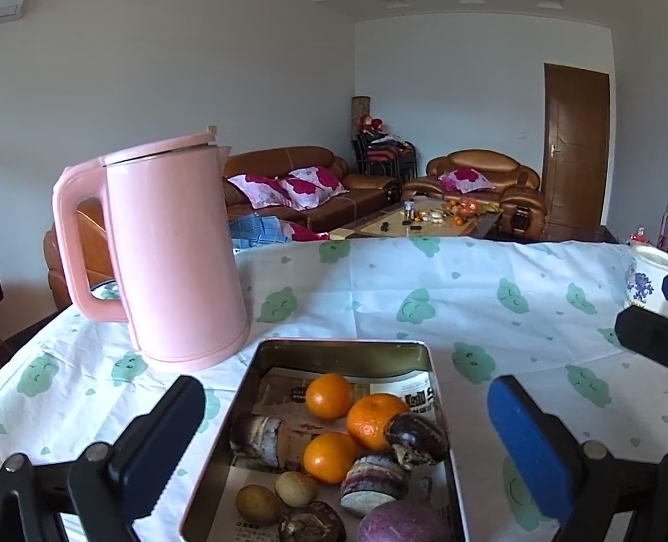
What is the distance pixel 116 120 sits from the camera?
1909 millimetres

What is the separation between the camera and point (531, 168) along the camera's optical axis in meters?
3.550

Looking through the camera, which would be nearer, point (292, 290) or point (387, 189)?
point (292, 290)

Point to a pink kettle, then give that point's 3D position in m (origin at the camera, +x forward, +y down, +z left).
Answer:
(175, 256), at (0.294, -0.014, 0.147)

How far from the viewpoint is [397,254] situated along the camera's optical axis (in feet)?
1.547

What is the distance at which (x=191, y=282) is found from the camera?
12.20 inches

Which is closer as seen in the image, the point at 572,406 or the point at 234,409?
the point at 234,409

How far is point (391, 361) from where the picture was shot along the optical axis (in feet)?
0.967

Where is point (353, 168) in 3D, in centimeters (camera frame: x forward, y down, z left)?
(441.9, -137.0, -25.1)

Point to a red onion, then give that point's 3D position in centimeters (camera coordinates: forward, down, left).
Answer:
(403, 536), at (12.2, 12.5, -3.1)

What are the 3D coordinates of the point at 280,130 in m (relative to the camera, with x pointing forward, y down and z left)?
(3.354, -1.478, 0.573)

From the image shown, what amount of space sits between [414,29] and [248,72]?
247.3 centimetres

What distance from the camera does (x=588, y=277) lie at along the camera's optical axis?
1.422 feet

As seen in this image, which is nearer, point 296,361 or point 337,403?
point 337,403

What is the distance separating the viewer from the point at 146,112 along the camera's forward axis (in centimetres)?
210.5

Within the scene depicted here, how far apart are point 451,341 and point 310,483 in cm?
23.2

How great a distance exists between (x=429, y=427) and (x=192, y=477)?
0.174m

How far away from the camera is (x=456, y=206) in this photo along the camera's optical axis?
2149mm

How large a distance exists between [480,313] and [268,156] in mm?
2949
